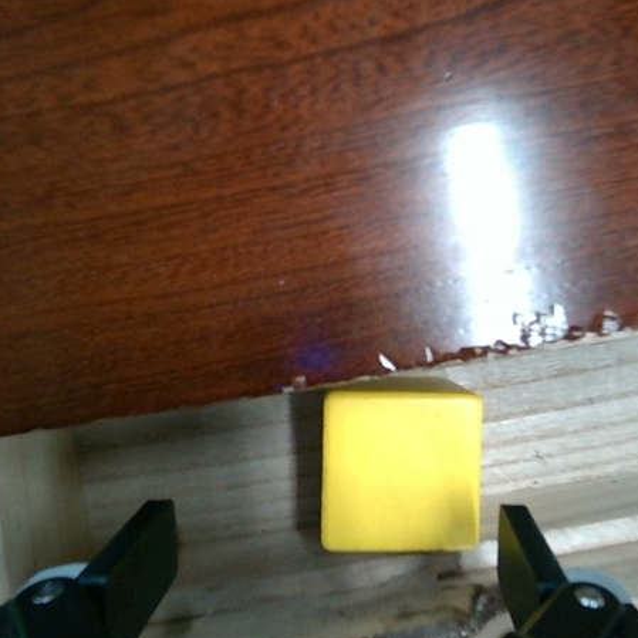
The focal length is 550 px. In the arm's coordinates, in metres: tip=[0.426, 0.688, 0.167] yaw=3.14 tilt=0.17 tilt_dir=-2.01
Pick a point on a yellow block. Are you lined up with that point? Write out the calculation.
Yellow block: at (402, 466)
Spot straight below the gripper: (342, 511)
Gap right in the image ≈ 0.019 m
Gap up in the image ≈ 0.014 m
Image right, in the arm's axes = (cos(yaw), sin(yaw)) = (cos(3.14), sin(3.14)) = (-1.000, 0.002)
Image up, in the arm's axes = (-sin(yaw), cos(yaw)) = (-0.002, -1.000)
Move = gap right × image right + gap up × image up = 0.019 × (-1.000, 0.002) + 0.014 × (-0.002, -1.000) = (-0.019, -0.014) m
Target = tip + move = (0.426, 0.688) + (-0.019, -0.014) = (0.407, 0.674) m
Distance to move = √((-0.019)² + (-0.014)²) = 0.024 m
Lined up (within 0.02 m)? 0.024 ≥ 0.02, so no
